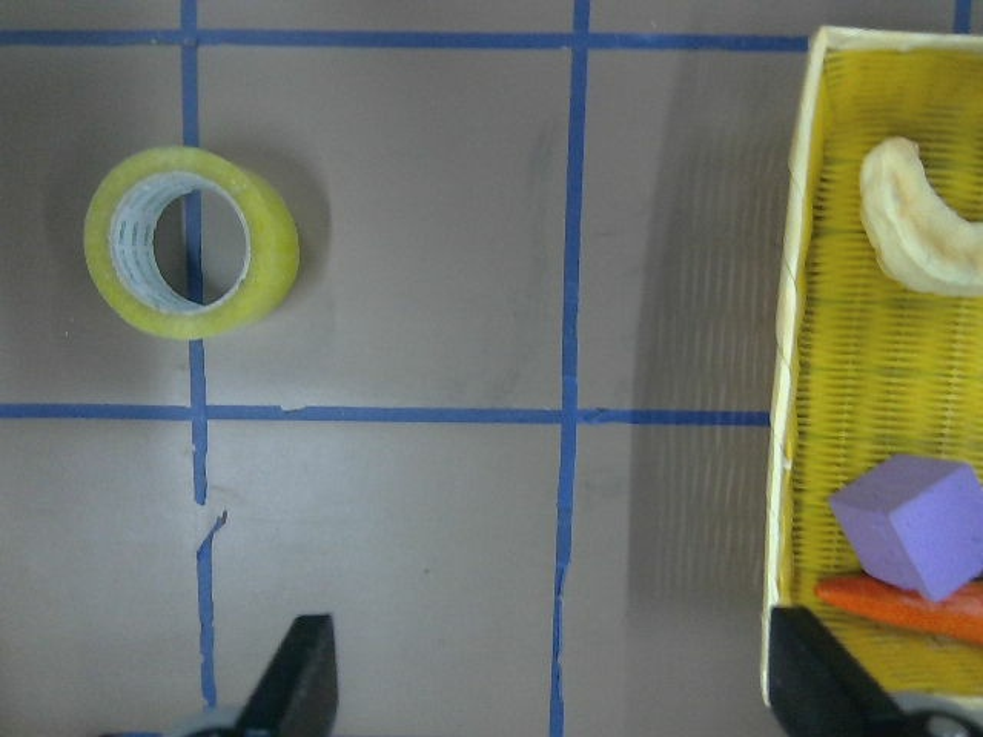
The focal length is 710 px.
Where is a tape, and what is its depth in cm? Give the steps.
Location: (148, 180)
Edges: (85, 242), (297, 242)
Size in pixels = 297 - 85 = 212 px
True size ≈ 11.8 cm
Distance = focal length × true size / size in pixels = 710 × 11.8 / 212 = 39.5 cm
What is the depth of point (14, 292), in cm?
46.2
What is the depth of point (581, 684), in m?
0.49
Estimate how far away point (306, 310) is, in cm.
46.1
